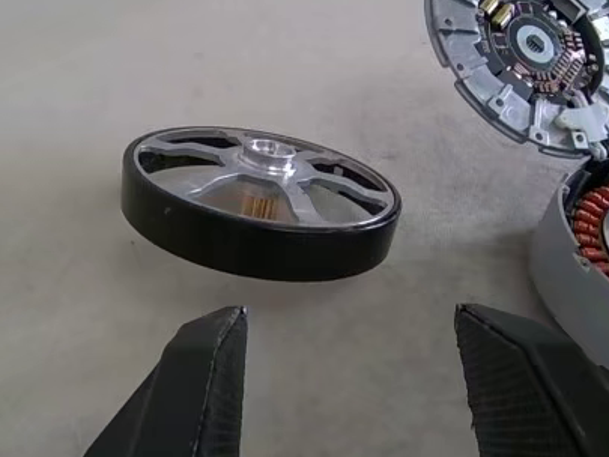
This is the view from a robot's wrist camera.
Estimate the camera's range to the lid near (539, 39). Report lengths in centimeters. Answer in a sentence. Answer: The camera is separated from the lid near (539, 39) by 21.7 centimeters.
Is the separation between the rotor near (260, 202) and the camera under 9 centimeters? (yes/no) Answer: No
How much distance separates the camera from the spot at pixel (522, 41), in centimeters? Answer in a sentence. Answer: As far as I can tell, the spot at pixel (522, 41) is 21.5 centimeters from the camera.
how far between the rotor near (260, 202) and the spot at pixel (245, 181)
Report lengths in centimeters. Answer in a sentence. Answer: In the real scene, the rotor near (260, 202) and the spot at pixel (245, 181) are separated by 0.8 centimeters, point to point.
